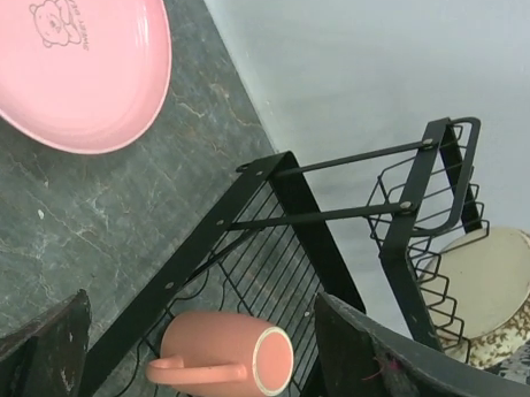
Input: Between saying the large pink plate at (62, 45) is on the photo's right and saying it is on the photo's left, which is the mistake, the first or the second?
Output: the first
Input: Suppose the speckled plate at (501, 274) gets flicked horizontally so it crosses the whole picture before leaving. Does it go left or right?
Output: left
